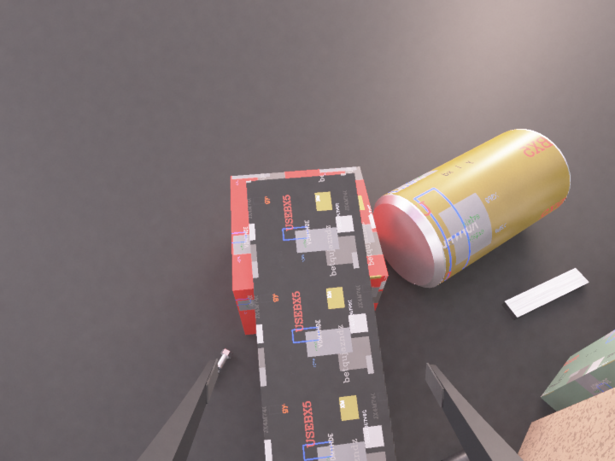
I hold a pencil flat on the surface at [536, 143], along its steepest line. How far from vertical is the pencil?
89 degrees
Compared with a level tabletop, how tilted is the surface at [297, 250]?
19 degrees
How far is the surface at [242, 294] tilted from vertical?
1 degree
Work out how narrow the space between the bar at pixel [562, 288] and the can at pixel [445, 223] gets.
3.3 cm
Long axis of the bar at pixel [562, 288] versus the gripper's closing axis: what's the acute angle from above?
25 degrees
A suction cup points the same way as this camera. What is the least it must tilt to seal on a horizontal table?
35 degrees
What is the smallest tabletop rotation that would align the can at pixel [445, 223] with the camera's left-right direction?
33 degrees
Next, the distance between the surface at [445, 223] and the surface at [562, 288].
11.1 cm
